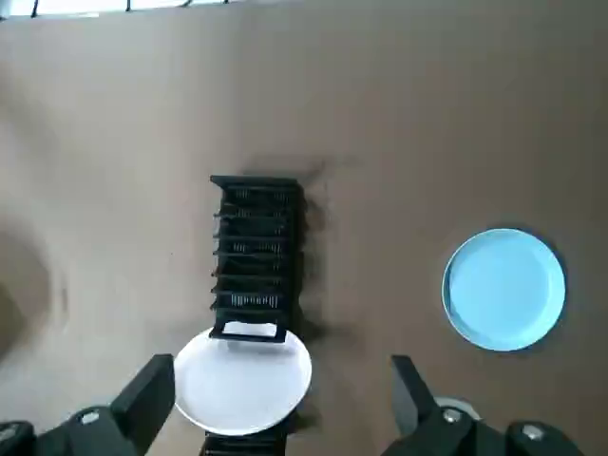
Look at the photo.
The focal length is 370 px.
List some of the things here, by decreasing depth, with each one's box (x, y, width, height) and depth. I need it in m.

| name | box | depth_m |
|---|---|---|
| light blue plate | [442, 229, 123, 123] | 0.564 |
| black dish rack | [210, 176, 95, 167] | 0.540 |
| white plate | [175, 323, 137, 113] | 0.484 |

